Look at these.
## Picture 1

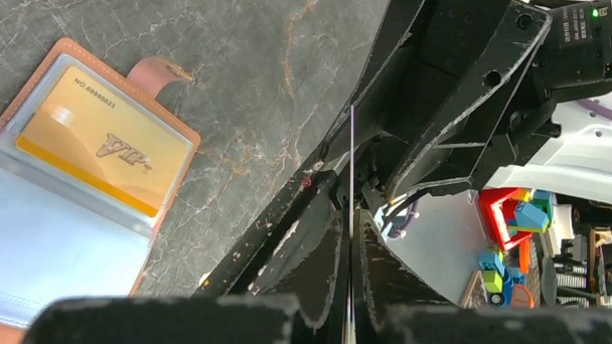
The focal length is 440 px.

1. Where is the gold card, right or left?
left
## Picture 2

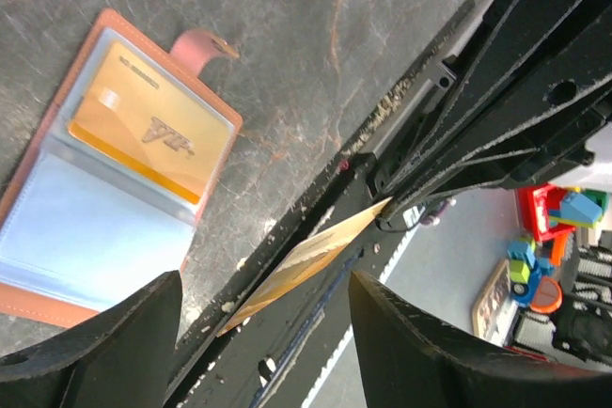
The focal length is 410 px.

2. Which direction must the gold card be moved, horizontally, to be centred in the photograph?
right
